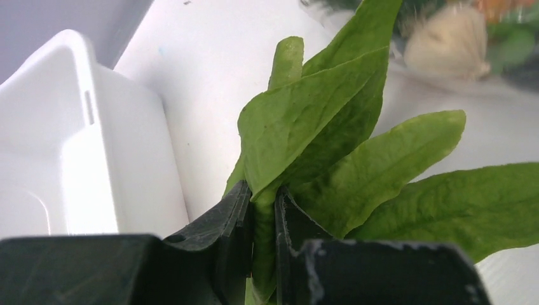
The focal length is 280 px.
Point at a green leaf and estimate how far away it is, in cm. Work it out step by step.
Position in the image: (365, 179)
Endpoints: (368, 139), (400, 188)
Apparent size = √((400 − 368)² + (188 − 139)²) = 59 px
Actual size ≈ 3.1 cm
Distance = focal length × actual size / apparent size = 280 × 3.1 / 59 = 14.7 cm
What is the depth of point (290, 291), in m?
0.05
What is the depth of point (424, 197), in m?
0.15
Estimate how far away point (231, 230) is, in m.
0.08
